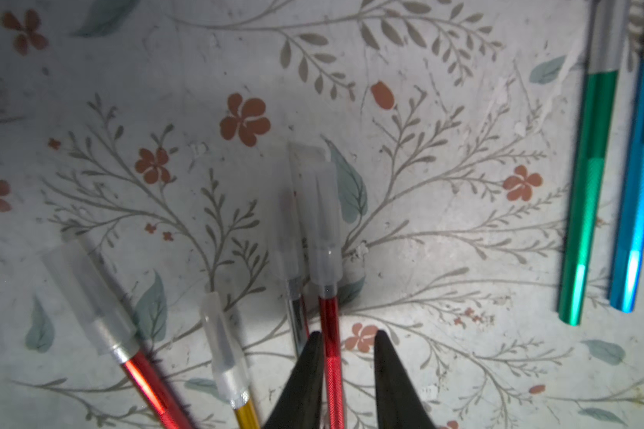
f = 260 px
How much distance separates the camera from the slim red metallic carving knife @ (331, 365) in metres? Digits only.
0.108
The slim red metallic carving knife @ (331, 365) is the target. How far do I shift sideways and vertically to align in metres?
left 0.006 / down 0.020
